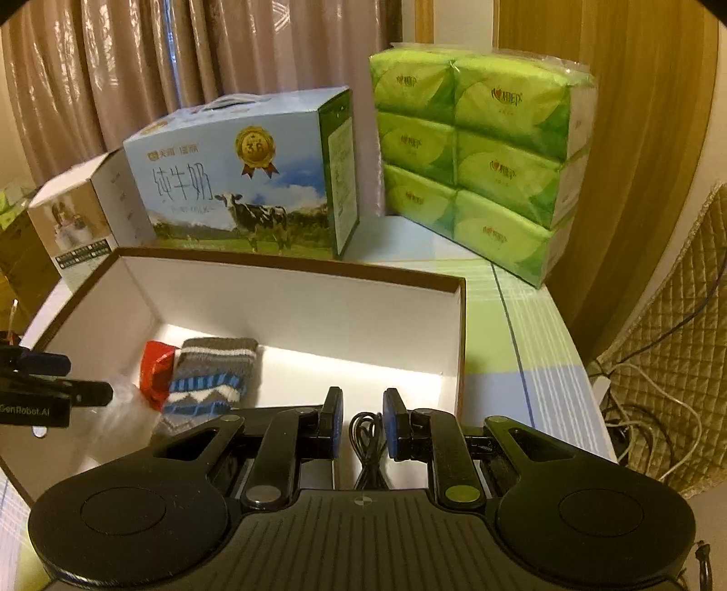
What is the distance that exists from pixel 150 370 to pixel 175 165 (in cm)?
23.5

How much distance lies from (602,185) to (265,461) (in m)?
0.62

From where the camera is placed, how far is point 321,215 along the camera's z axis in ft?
1.15

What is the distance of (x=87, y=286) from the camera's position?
0.824 feet

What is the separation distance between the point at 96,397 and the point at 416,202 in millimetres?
433

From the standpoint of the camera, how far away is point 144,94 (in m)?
0.89

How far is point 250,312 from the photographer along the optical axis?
30.0 cm

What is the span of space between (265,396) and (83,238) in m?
0.35

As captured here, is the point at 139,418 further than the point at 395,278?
Yes

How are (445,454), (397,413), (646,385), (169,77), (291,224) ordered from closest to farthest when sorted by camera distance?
(445,454) → (397,413) → (291,224) → (646,385) → (169,77)

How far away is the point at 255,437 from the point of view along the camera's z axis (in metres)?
0.08

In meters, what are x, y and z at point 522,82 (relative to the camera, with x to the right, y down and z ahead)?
(0.145, -0.209, 0.230)

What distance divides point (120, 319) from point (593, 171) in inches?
27.34

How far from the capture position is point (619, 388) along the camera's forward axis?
60.6 centimetres

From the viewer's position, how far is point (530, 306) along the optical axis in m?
0.36

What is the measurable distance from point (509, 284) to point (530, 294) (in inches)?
1.13

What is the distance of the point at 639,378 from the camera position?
56.2cm

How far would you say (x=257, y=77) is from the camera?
957mm

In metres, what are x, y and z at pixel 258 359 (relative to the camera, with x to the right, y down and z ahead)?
(-0.103, 0.045, 0.323)

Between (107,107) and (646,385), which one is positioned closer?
(646,385)

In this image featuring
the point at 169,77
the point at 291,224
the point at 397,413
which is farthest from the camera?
the point at 169,77

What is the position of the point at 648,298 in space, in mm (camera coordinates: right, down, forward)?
(664, -37, 583)

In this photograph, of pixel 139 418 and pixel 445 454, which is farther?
pixel 139 418
